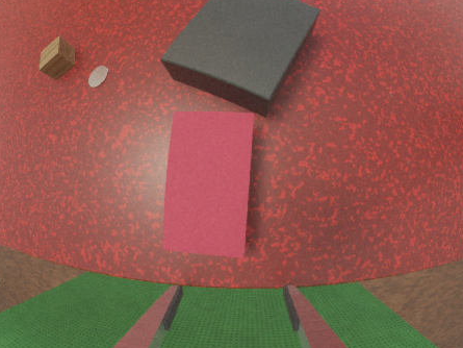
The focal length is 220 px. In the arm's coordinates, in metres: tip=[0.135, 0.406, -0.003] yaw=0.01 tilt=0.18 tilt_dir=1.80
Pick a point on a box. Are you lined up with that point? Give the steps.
Box: pixel (241, 45)
Spot straight below the gripper: (233, 284)
Error right in the picture ~ 0.007 m
Error up in the picture ~ 0.141 m
Picture right, in the arm's axes = (cos(yaw), sin(yaw)) = (cos(0.01), sin(0.01)) = (1.000, 0.010)
Picture up, in the arm's axes = (-sin(yaw), cos(yaw)) = (-0.010, 1.000)
Move = error right * picture right + error up * picture up = 0.007 * (1.000, 0.010) + 0.141 * (-0.010, 1.000) = (0.006, 0.141) m
Target = tip + move = (0.135, 0.406) + (0.006, 0.141) = (0.141, 0.547) m
Length of the move = sqrt(0.006**2 + 0.141**2) = 0.141 m
Lined up (within 0.02 m)? 0.141 >= 0.02, so no
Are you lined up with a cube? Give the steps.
Cube: pixel (57, 58)
Spot straight below the gripper: (233, 284)
Error right in the picture ~ -0.153 m
Error up in the picture ~ 0.176 m
Picture right, in the arm's axes = (cos(yaw), sin(yaw)) = (cos(0.01), sin(0.01)) = (1.000, 0.010)
Picture up, in the arm's axes = (-sin(yaw), cos(yaw)) = (-0.010, 1.000)
Move = error right * picture right + error up * picture up = -0.153 * (1.000, 0.010) + 0.176 * (-0.010, 1.000) = (-0.155, 0.174) m
Target = tip + move = (0.135, 0.406) + (-0.155, 0.174) = (-0.020, 0.580) m
Length of the move = sqrt((-0.155)**2 + 0.174**2) = 0.233 m
Lined up (within 0.02 m)? 0.233 >= 0.02, so no
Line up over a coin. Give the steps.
Coin: pixel (98, 76)
Spot straight below the gripper: (233, 284)
Error right in the picture ~ -0.110 m
Error up in the picture ~ 0.153 m
Picture right, in the arm's axes = (cos(yaw), sin(yaw)) = (cos(0.01), sin(0.01)) = (1.000, 0.010)
Picture up, in the arm's axes = (-sin(yaw), cos(yaw)) = (-0.010, 1.000)
Move = error right * picture right + error up * picture up = -0.110 * (1.000, 0.010) + 0.153 * (-0.010, 1.000) = (-0.112, 0.152) m
Target = tip + move = (0.135, 0.406) + (-0.112, 0.152) = (0.023, 0.558) m
Length of the move = sqrt((-0.112)**2 + 0.152**2) = 0.189 m
Lined up before moving (within 0.02 m)? 0.189 >= 0.02, so no
